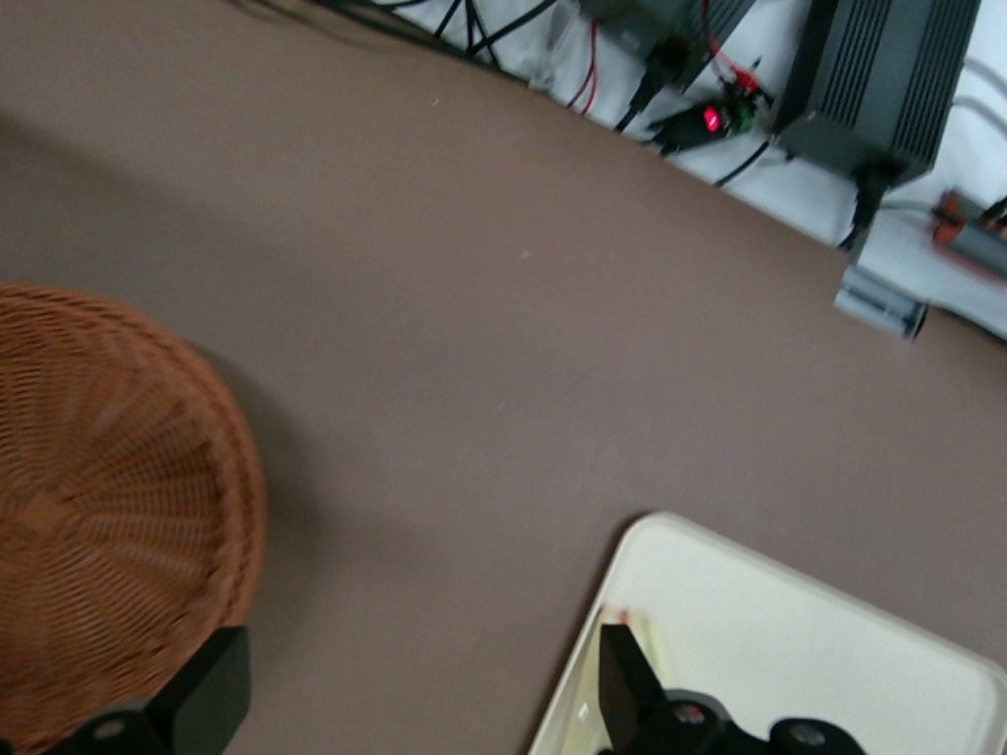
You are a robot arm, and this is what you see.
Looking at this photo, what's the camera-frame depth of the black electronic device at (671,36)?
~466 mm.

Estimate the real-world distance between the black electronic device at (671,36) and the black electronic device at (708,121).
~70 mm.

